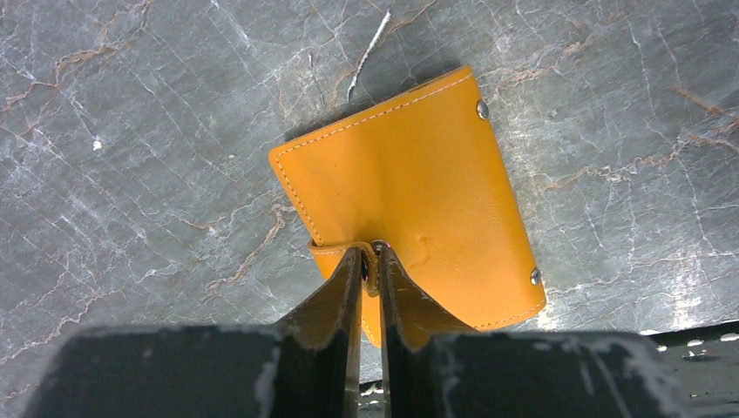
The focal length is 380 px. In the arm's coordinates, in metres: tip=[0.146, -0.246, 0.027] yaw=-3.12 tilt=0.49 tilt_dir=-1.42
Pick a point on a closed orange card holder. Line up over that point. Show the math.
Closed orange card holder: pixel (419, 166)
Spot straight below the gripper: (373, 234)
Error right in the image ≈ 0.018 m
Error up in the image ≈ 0.037 m
Image right, in the arm's axes = (cos(yaw), sin(yaw)) = (cos(-3.12), sin(-3.12)) = (-1.000, -0.022)
Image up, in the arm's axes = (-sin(yaw), cos(yaw)) = (0.022, -1.000)
Move = error right · image right + error up · image up = 0.018 · (-1.000, -0.022) + 0.037 · (0.022, -1.000) = (-0.017, -0.037) m
Goal = tip + move = (0.146, -0.246) + (-0.017, -0.037) = (0.129, -0.283) m
Distance to move = √((-0.017)² + (-0.037)²) = 0.041 m
Lined up to begin with (within 0.02 m)? 0.041 ≥ 0.02, so no
